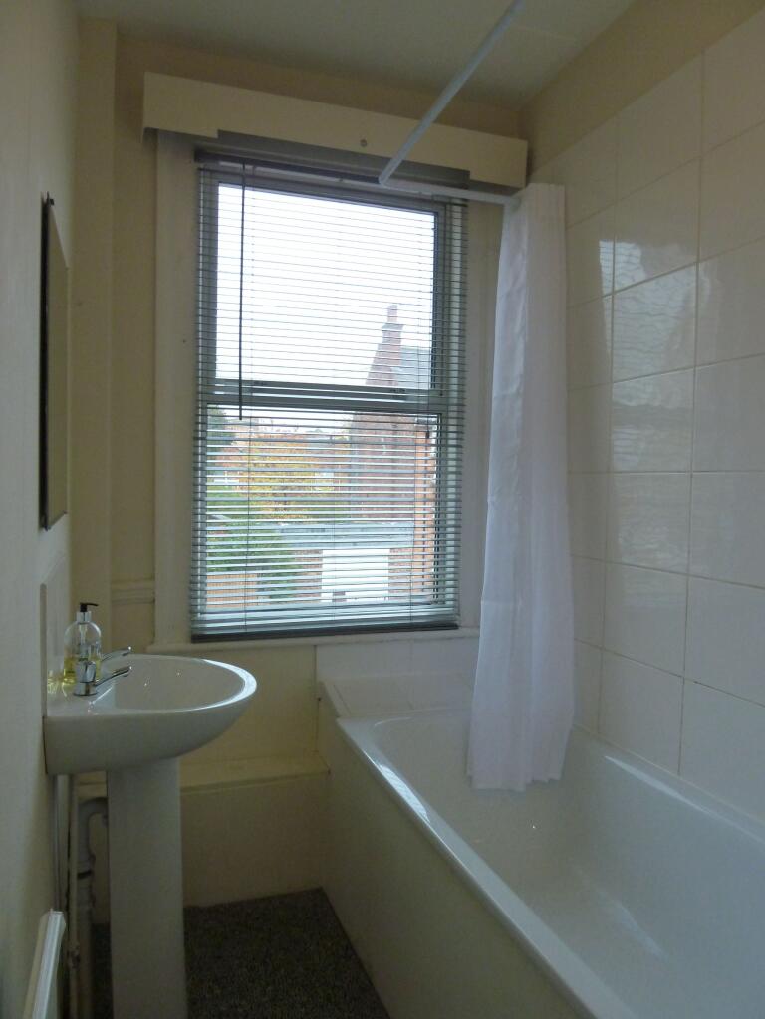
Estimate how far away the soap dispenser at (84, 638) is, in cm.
162.7
